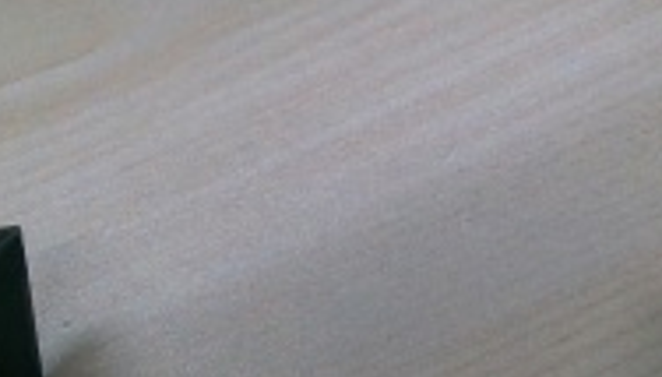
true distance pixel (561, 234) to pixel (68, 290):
7 centimeters
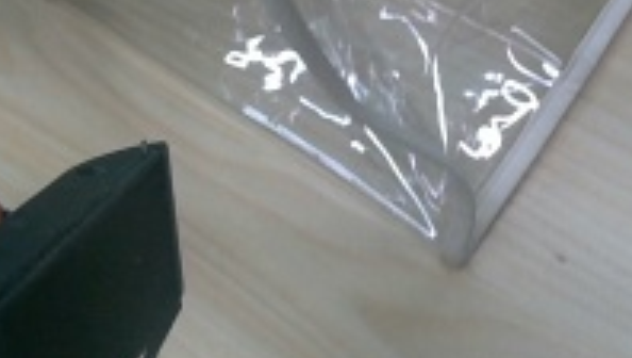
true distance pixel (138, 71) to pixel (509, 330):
20 centimeters
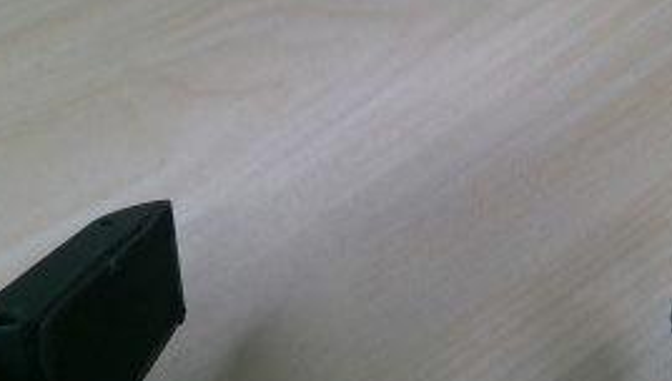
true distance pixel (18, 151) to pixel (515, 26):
13 centimeters
